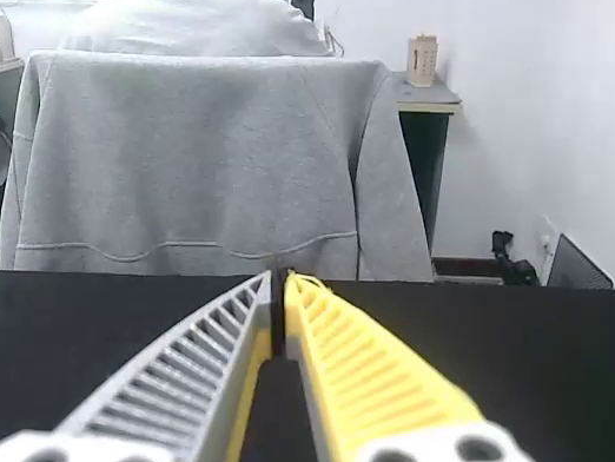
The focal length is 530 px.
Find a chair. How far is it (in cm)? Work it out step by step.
Pixel: (199, 159)
Edges: (11, 160), (410, 171)
Size in the image = √((410 − 11)² + (171 − 160)²) = 399 px
Physical size ≈ 55.1 cm
Distance = focal length × physical size / size in the image = 530 × 55.1 / 399 = 73.2 cm
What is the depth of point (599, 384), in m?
0.47
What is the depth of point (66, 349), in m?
0.51
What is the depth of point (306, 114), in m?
0.72
